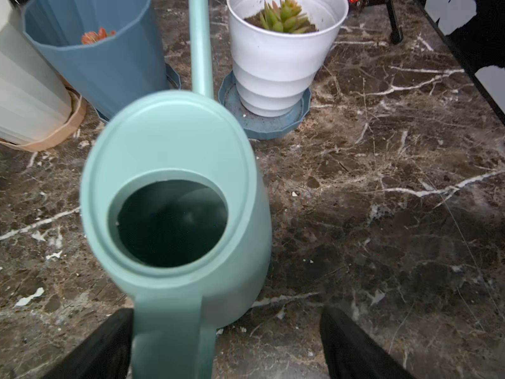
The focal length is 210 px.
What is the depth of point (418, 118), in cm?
31.4
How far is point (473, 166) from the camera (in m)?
0.282
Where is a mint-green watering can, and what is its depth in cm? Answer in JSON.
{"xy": [181, 133], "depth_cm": 10.1}
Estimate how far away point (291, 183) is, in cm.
28.1
